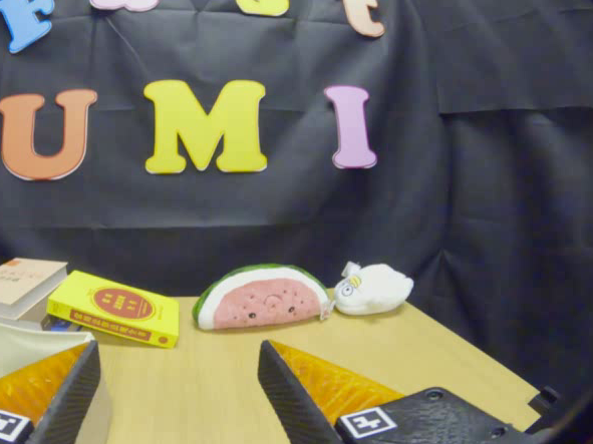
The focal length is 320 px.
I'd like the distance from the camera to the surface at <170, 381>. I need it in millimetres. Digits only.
441
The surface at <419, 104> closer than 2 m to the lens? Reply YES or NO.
YES.
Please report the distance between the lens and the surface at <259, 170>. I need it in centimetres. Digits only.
92.7
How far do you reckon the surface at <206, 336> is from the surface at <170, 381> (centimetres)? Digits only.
17.4
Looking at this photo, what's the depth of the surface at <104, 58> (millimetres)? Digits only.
719
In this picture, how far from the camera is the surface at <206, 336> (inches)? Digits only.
24.1
